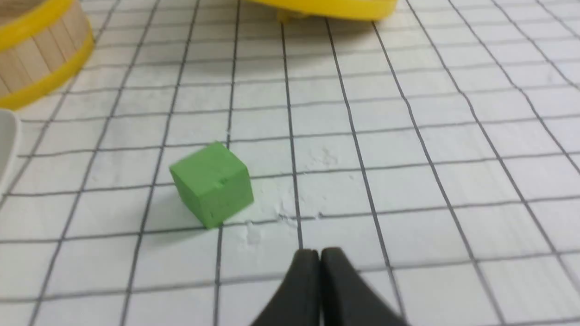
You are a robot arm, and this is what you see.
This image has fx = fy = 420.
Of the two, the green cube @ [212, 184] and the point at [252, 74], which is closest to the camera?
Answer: the green cube @ [212, 184]
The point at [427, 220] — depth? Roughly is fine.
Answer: Depth: 9 in.
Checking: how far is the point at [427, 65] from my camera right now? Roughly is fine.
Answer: It's roughly 14 in from the lens.
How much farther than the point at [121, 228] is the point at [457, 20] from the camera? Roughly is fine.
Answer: That's about 7 in.
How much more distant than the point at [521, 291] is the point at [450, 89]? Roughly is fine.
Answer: 5 in farther.
